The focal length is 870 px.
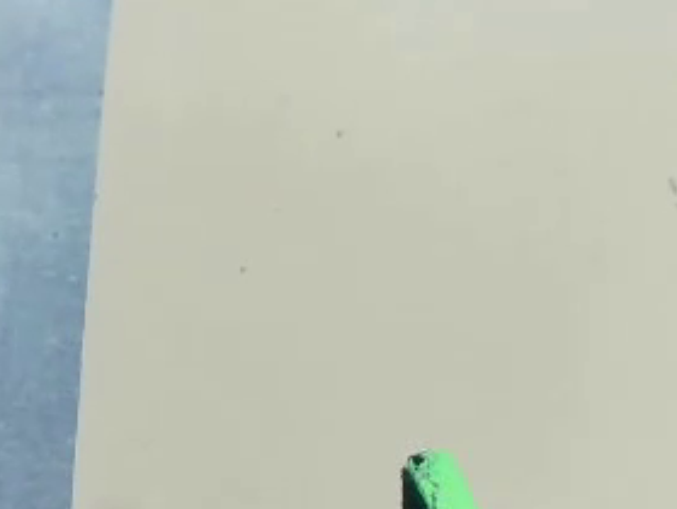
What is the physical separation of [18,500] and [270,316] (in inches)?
39.15

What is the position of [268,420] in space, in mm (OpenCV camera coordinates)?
(-32, 78, 406)

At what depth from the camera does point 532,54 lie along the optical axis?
1.673ft

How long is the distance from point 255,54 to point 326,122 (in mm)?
59

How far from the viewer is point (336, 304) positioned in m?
0.435

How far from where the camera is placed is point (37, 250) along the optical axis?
1.406 meters

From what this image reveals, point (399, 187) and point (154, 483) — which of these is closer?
point (154, 483)

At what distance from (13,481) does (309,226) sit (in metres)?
1.003

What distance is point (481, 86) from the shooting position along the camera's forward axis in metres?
0.497

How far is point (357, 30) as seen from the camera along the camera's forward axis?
50.2 centimetres

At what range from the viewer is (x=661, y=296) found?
18.02 inches

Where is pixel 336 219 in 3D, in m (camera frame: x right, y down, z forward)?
(-0.001, -0.018, 0.454)

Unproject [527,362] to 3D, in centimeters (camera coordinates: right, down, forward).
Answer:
(9.6, 5.4, 43.4)

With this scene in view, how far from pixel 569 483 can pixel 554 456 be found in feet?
0.050

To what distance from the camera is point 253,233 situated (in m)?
0.445

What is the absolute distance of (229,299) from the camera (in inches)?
16.87

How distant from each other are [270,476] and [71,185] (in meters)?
1.170

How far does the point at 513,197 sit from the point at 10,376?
1.071m

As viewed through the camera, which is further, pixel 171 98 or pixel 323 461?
pixel 171 98

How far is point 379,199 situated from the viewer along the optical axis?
0.461 metres
